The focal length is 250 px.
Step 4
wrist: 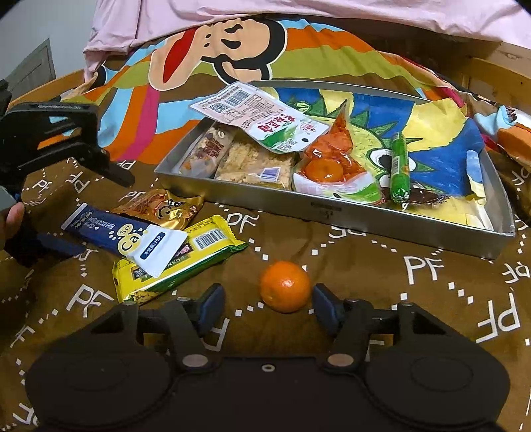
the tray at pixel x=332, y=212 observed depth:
19.1 cm
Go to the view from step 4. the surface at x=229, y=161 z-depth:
25.1 cm
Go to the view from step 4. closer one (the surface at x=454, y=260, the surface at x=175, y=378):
The surface at x=175, y=378
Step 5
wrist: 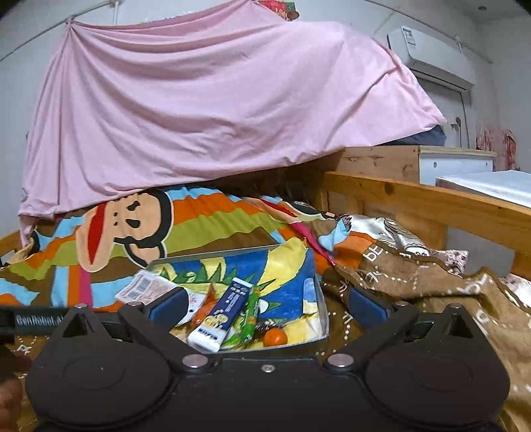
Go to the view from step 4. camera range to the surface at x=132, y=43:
52.0 cm
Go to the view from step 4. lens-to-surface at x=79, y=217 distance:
22.4 cm
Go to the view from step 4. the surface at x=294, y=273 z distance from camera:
15.1 cm
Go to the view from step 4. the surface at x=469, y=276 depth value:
13.1 cm
